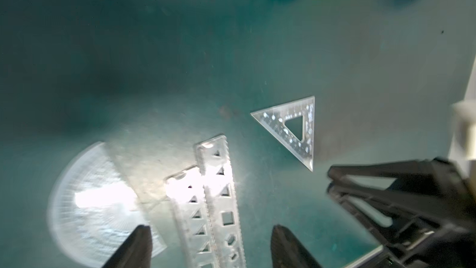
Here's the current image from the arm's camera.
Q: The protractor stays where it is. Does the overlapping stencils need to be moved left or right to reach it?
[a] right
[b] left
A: [b] left
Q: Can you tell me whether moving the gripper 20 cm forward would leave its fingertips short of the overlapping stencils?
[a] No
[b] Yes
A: [a] No
